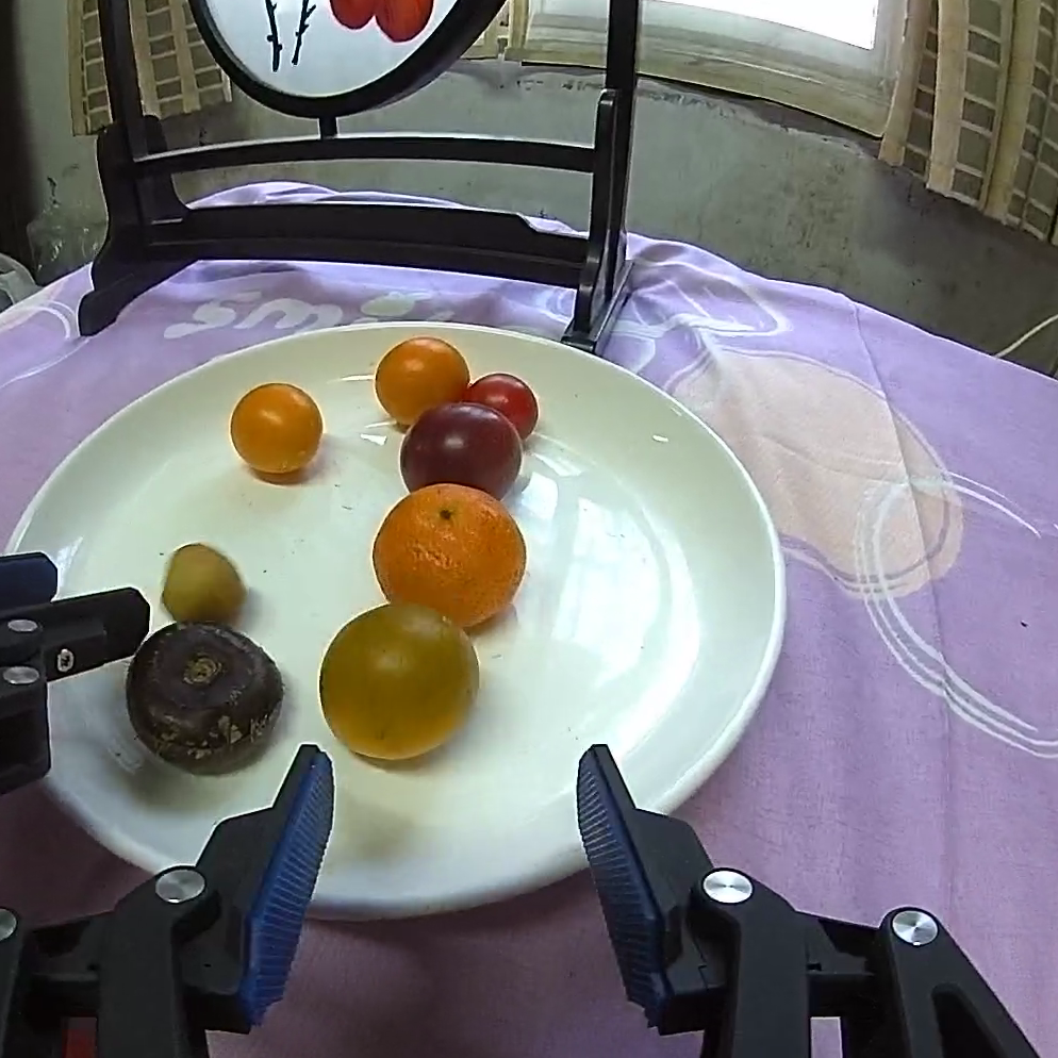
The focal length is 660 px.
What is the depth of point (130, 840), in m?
0.12
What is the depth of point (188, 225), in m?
0.39
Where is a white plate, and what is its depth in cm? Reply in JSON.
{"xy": [640, 637], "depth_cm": 19.7}
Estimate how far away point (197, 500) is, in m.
0.24
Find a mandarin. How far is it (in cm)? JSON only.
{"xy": [450, 550], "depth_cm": 18.1}
